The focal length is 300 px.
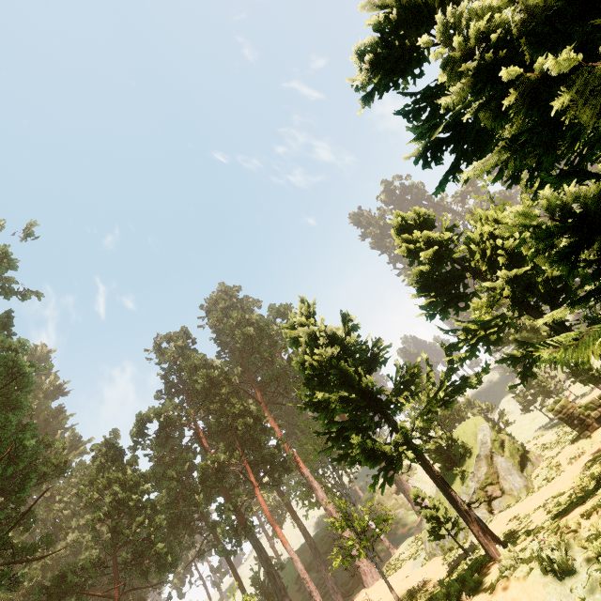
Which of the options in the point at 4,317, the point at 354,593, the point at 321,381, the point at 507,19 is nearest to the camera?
the point at 507,19

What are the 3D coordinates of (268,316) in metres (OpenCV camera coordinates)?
(-5.43, 2.75, 50.38)

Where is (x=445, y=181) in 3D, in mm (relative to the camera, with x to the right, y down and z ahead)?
(1489, -1219, 3084)

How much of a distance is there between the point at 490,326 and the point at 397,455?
463 centimetres

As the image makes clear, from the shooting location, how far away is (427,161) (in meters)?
3.15

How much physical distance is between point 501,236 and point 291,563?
178 ft

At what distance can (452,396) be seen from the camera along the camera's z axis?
1027 centimetres

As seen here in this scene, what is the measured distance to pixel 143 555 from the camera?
75.7ft

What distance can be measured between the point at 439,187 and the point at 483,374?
354 inches

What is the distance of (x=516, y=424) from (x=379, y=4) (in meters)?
64.6

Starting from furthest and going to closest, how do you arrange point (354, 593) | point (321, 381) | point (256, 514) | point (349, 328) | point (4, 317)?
point (256, 514) → point (354, 593) → point (4, 317) → point (349, 328) → point (321, 381)

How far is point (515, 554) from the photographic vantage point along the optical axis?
21.3 feet

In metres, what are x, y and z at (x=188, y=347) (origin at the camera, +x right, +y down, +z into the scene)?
(-16.09, 6.80, 43.09)

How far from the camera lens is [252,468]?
101 ft

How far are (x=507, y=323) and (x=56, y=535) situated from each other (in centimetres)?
5700

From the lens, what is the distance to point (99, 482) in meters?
26.2

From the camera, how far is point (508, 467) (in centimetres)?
1950

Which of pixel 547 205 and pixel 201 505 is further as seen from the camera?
pixel 201 505

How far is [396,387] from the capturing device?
40.0 ft

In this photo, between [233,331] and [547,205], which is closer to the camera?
[547,205]

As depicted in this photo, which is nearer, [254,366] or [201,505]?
[201,505]

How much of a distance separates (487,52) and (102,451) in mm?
35641

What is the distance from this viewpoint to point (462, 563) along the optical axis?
48.9 ft
